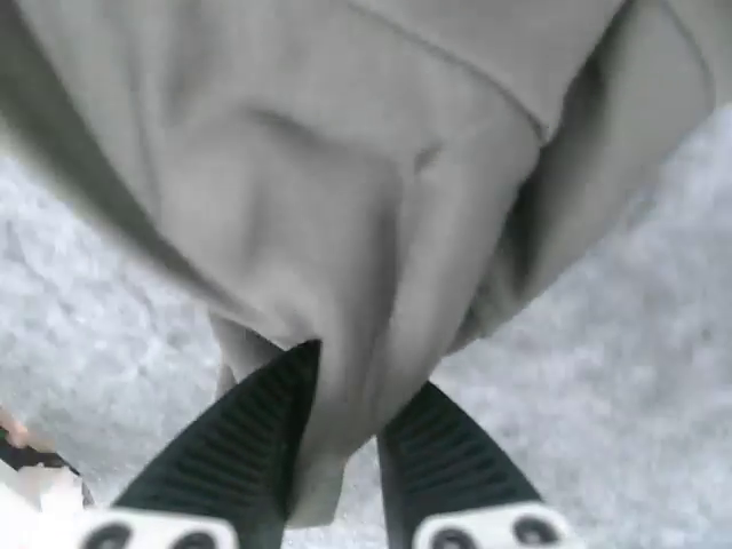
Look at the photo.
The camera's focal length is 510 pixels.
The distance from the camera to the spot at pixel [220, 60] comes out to 11.6 cm.
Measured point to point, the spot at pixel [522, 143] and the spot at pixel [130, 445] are 19.9 cm apart.
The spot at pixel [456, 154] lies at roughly 11.3 cm from the camera.
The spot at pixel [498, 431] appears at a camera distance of 17.3 cm.
